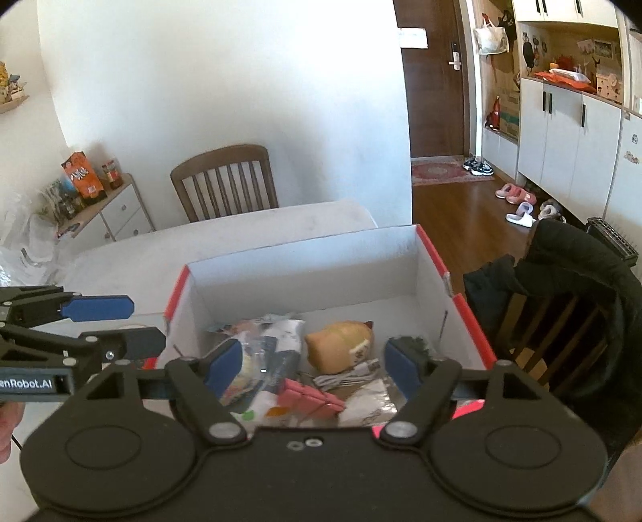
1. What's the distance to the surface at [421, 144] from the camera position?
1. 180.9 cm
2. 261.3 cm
2.
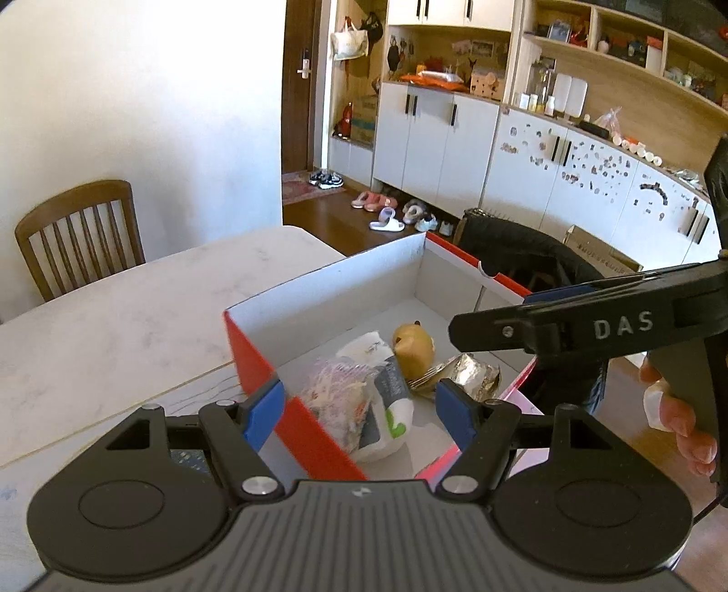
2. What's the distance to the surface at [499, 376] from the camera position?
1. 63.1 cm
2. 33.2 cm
2.
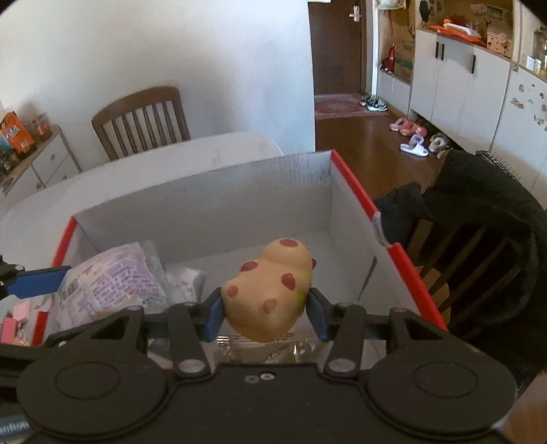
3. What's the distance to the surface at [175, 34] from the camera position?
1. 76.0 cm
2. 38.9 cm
1.
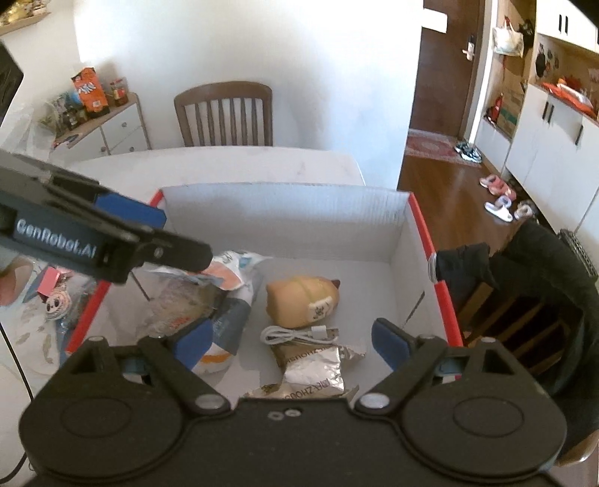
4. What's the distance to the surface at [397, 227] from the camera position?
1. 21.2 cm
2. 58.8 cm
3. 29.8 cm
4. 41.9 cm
3.
